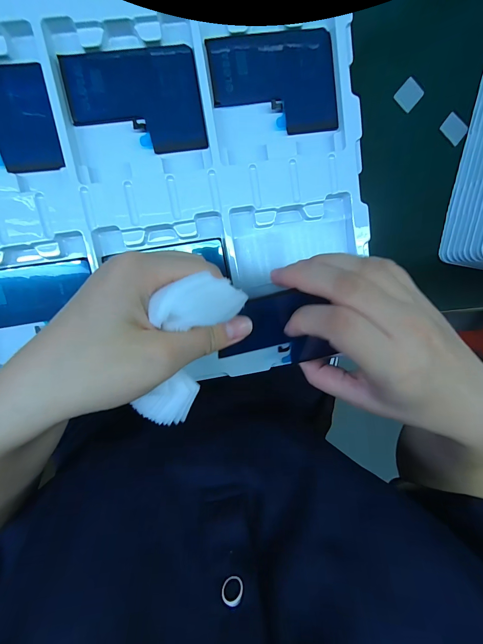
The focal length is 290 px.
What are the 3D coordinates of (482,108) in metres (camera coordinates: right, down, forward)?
(0.221, -0.195, 0.263)

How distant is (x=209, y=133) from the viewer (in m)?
0.205

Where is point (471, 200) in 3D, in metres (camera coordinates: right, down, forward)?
(0.207, -0.109, 0.258)

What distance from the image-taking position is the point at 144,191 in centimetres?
20.6

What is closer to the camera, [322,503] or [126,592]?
[126,592]

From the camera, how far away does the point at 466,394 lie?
17.2cm

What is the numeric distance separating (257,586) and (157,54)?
1.084ft

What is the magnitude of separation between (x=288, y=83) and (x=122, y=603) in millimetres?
332

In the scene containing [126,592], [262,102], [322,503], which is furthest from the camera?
[262,102]

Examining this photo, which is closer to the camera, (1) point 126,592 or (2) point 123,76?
(1) point 126,592

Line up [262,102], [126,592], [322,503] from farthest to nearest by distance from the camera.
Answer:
[262,102] > [322,503] > [126,592]

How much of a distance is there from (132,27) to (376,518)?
1.205ft

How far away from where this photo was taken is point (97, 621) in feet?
0.433

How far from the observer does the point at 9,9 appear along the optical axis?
180 millimetres

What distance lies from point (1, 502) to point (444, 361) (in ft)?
0.937

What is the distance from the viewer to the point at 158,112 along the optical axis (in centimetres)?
20.4

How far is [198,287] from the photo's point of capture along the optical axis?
0.136m

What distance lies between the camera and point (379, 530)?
7.24 inches

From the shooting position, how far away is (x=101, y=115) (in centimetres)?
19.9

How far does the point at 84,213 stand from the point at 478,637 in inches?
13.00

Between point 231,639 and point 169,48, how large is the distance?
1.118ft

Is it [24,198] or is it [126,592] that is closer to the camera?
[126,592]

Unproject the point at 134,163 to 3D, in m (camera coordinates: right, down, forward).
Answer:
(-0.077, -0.114, 0.207)
